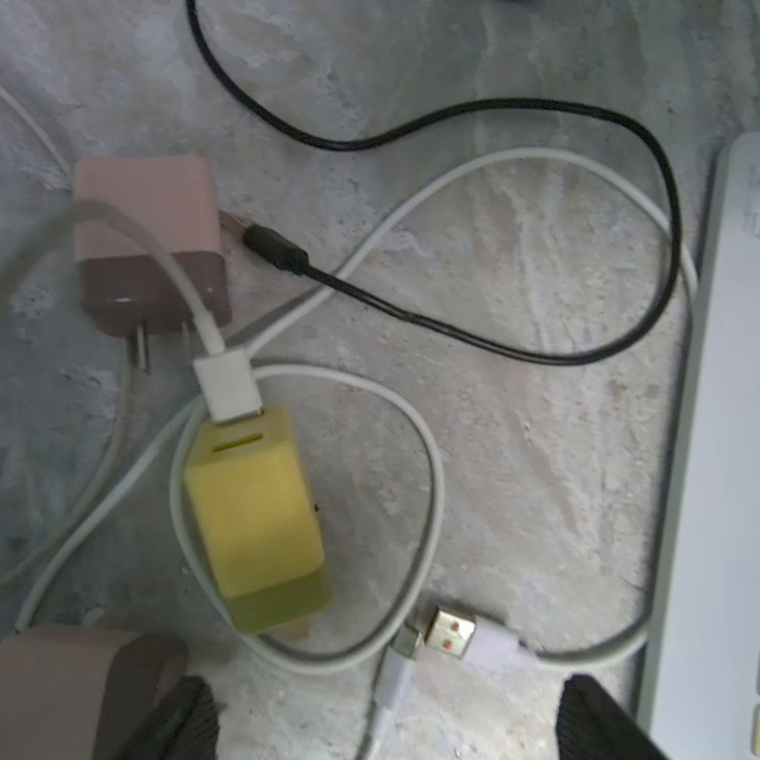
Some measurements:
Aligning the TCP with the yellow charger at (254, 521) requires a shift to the left.
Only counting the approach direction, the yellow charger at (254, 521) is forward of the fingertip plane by 4 centimetres.
